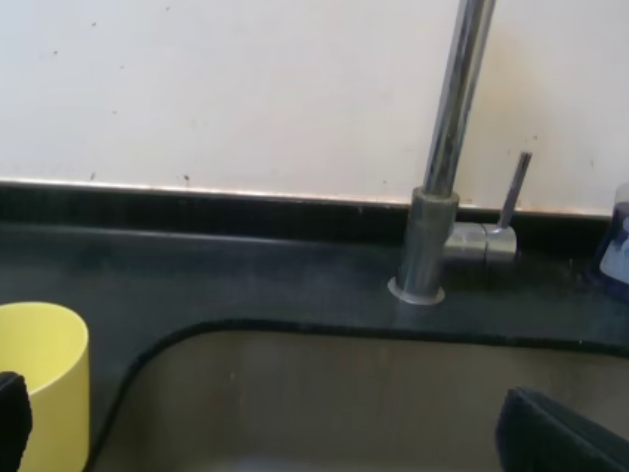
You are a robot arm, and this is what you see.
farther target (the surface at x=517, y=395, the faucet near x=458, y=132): The faucet near x=458, y=132.
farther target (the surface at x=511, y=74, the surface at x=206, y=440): The surface at x=511, y=74.
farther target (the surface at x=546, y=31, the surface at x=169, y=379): The surface at x=546, y=31.
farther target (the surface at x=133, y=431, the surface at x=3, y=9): The surface at x=3, y=9.
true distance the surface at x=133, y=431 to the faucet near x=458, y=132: 12 inches.
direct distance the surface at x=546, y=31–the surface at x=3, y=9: 19 inches.
